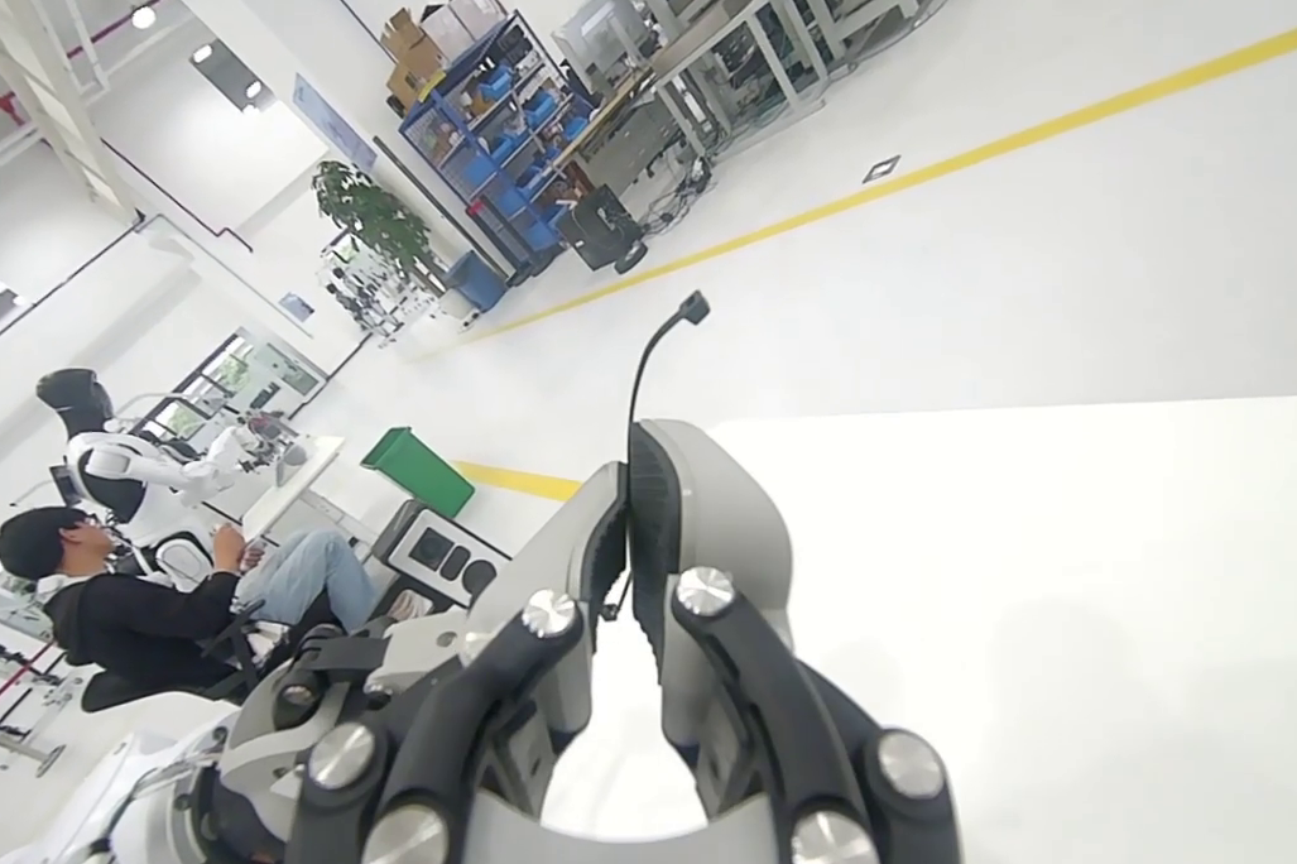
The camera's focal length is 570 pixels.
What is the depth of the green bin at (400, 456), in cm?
256.0
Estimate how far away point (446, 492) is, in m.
2.613
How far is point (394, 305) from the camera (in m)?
6.421
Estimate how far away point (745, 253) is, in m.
2.562
